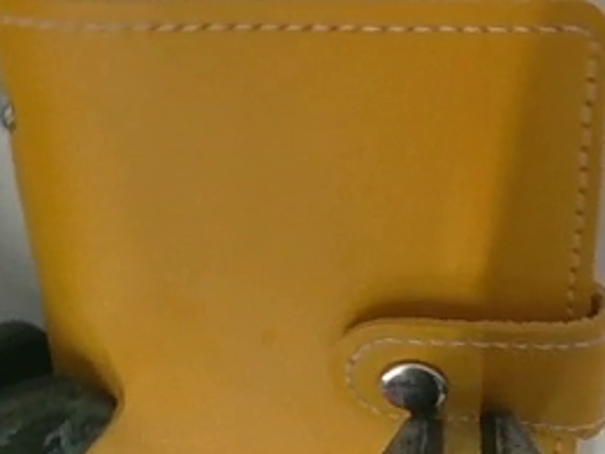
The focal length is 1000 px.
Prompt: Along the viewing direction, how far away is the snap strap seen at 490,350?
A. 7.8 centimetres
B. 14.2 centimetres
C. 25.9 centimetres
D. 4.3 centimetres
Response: B

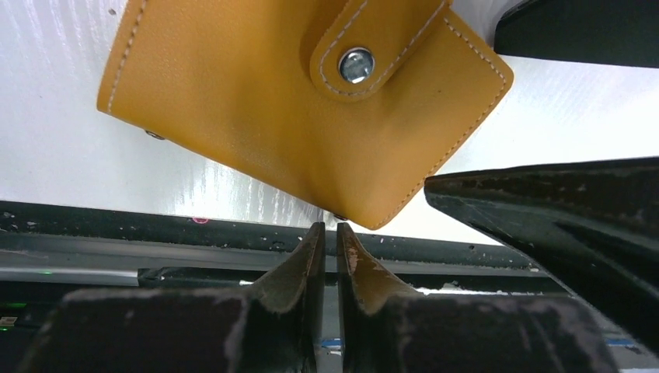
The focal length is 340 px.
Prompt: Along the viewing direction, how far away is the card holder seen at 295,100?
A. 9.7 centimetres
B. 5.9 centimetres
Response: A

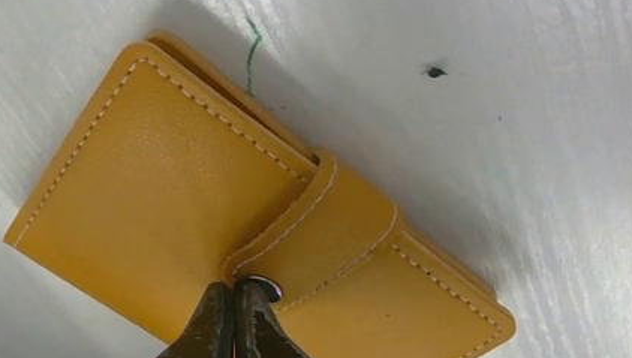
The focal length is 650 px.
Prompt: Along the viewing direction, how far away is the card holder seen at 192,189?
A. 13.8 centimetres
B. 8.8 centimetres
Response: A

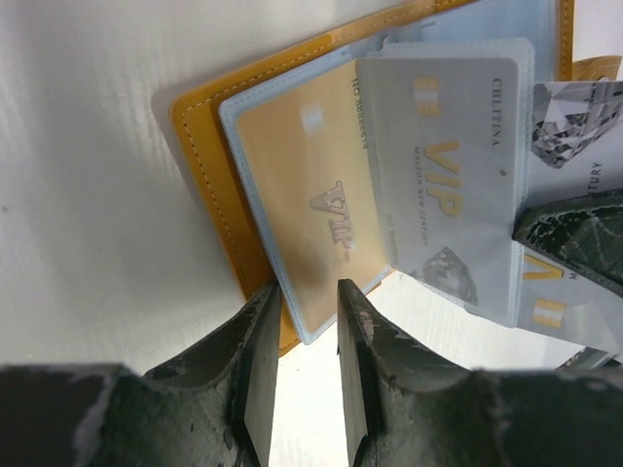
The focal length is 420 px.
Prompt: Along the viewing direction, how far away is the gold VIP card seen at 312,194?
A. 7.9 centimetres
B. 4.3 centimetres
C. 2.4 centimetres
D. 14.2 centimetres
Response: D

